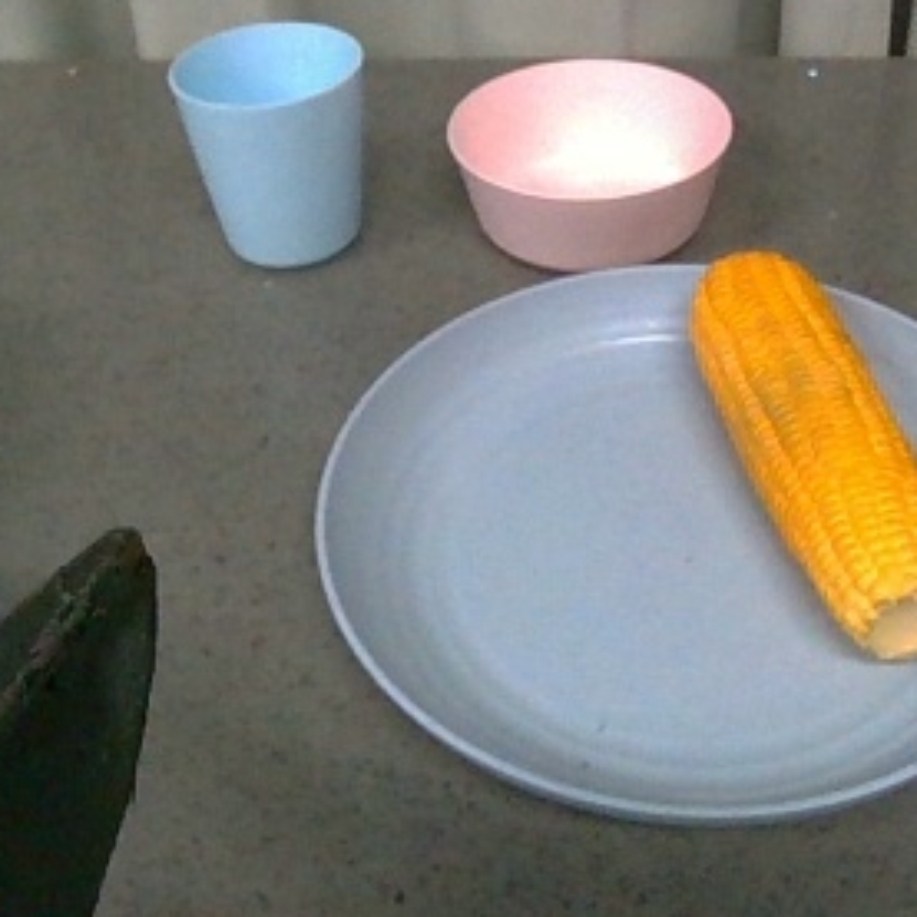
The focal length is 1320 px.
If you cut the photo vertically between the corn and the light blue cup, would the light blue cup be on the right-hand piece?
no
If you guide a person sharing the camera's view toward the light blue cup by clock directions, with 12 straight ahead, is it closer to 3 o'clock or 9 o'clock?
9 o'clock
